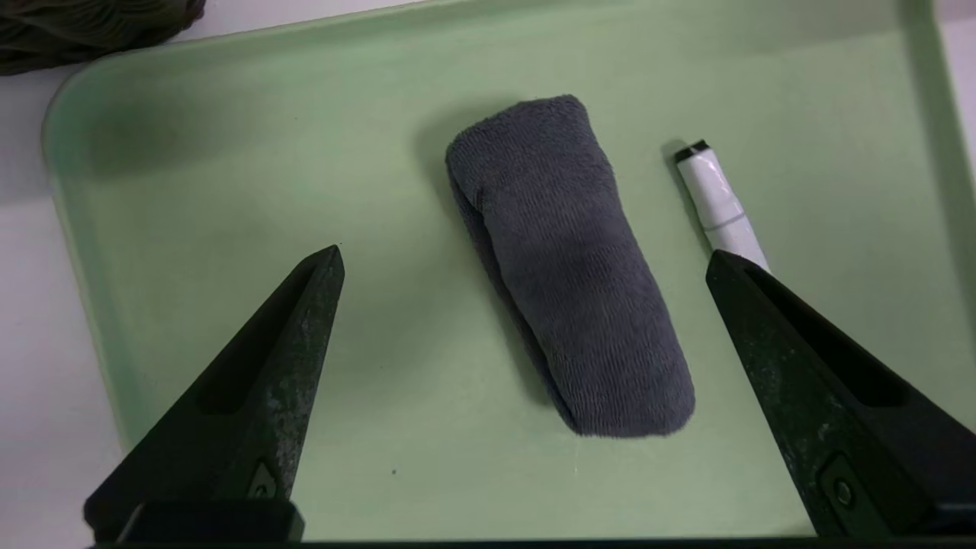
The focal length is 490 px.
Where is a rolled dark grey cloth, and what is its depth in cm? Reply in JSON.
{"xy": [572, 275], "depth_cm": 16.3}
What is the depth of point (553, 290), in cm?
16.6
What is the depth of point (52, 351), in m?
0.185
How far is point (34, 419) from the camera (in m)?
0.184
